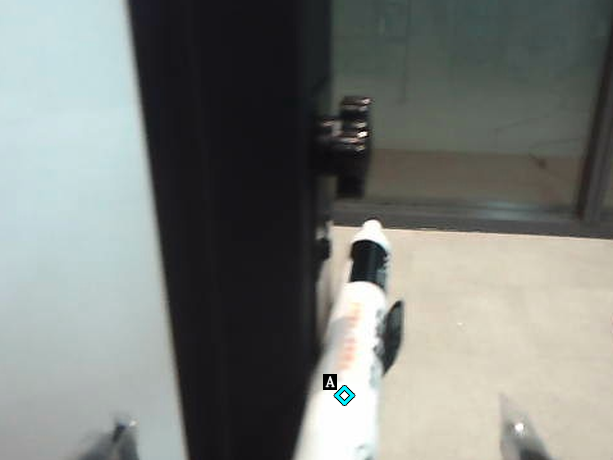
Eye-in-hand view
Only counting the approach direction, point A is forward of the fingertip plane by 17 mm.
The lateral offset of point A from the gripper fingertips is 3 mm to the right.
